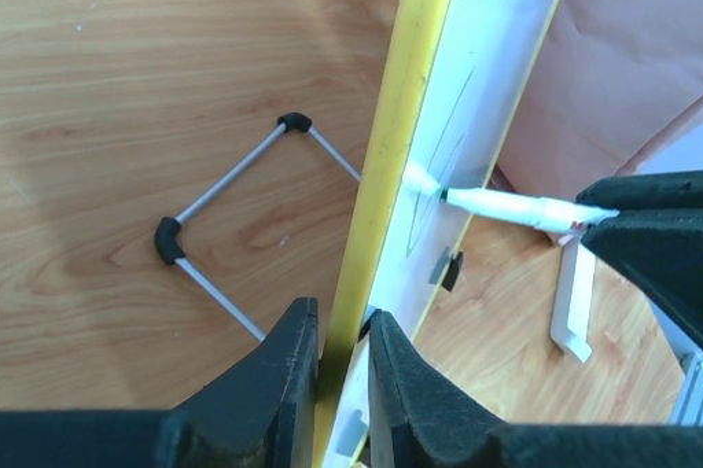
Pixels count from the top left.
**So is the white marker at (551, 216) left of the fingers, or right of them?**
right

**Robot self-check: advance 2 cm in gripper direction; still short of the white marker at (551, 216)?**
yes

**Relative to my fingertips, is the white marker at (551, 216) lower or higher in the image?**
higher

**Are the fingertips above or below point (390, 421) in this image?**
above

